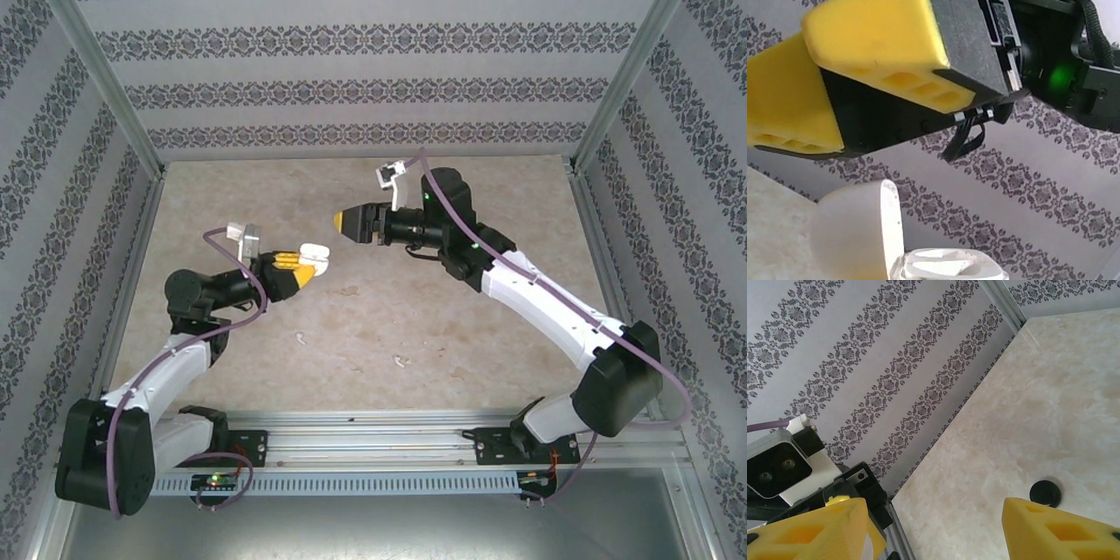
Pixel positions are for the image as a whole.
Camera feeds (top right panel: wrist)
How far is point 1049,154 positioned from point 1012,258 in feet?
0.723

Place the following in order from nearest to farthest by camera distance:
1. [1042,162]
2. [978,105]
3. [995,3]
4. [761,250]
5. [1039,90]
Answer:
[978,105] < [995,3] < [1039,90] < [761,250] < [1042,162]

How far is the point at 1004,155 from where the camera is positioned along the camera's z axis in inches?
31.22

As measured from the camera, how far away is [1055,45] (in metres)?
0.276

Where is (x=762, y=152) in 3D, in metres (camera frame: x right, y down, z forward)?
(-0.348, 0.026, 0.869)

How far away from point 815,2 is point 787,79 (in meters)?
0.685

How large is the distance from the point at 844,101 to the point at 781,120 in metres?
0.036

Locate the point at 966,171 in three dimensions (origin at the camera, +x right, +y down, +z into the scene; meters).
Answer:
(0.064, 0.061, 0.808)

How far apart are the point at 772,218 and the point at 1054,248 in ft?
1.705

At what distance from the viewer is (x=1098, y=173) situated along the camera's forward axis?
77.2 centimetres

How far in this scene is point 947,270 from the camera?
76 millimetres

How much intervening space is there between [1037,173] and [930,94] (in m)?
0.680

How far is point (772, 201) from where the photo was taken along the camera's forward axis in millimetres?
718

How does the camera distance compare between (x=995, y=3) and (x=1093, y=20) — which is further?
(x=1093, y=20)

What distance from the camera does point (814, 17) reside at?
4.70 inches

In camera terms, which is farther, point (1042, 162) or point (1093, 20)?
point (1042, 162)

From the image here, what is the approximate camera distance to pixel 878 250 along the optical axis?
85mm

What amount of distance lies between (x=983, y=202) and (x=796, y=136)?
0.664 meters

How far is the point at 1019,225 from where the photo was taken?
809 mm

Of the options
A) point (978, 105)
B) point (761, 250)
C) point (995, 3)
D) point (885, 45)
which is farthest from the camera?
point (761, 250)

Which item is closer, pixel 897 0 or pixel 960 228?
pixel 897 0

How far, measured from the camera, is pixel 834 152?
0.659 feet

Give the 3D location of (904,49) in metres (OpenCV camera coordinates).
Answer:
(-0.008, -0.026, 0.123)
